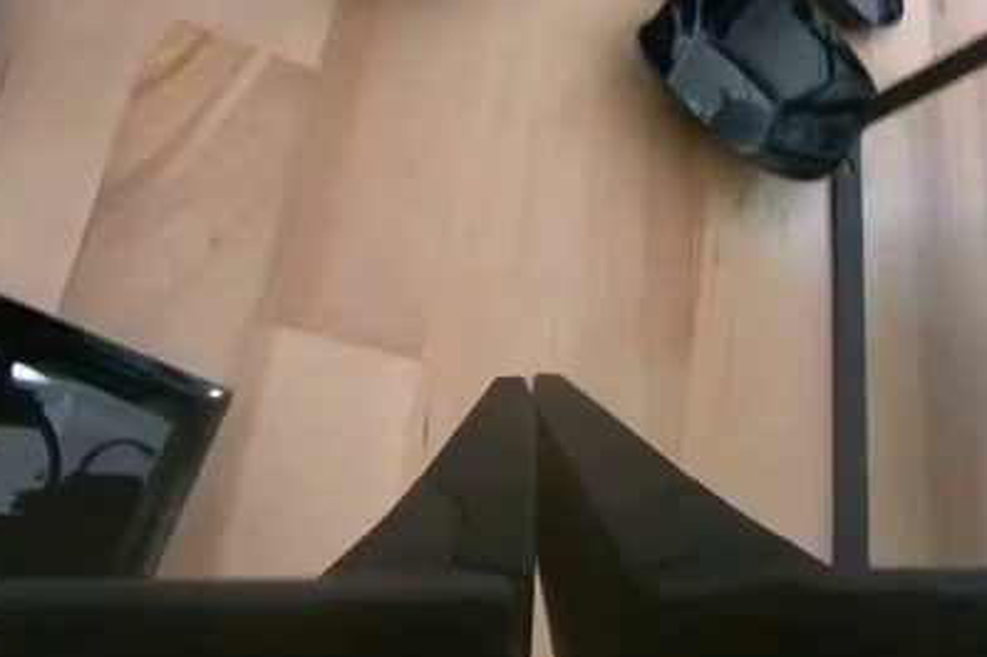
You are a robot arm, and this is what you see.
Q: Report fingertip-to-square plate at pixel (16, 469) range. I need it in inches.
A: 5.0 inches
